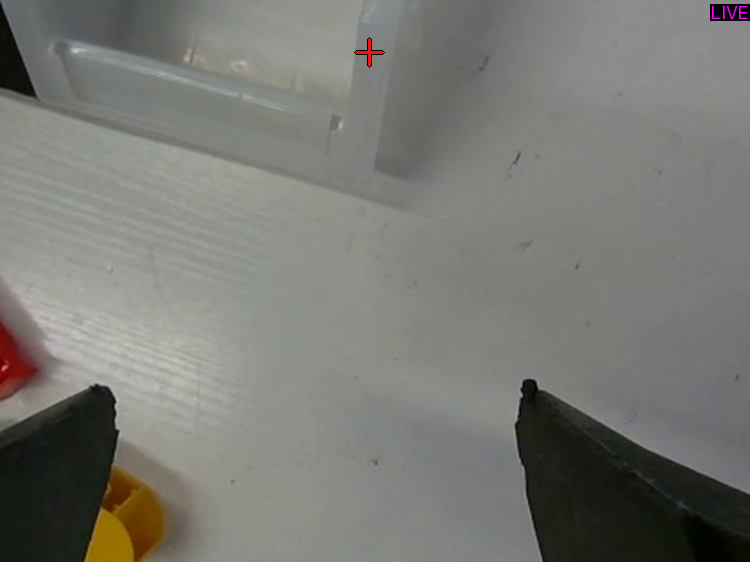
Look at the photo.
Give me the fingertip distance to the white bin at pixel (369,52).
It measures 10.0 cm.
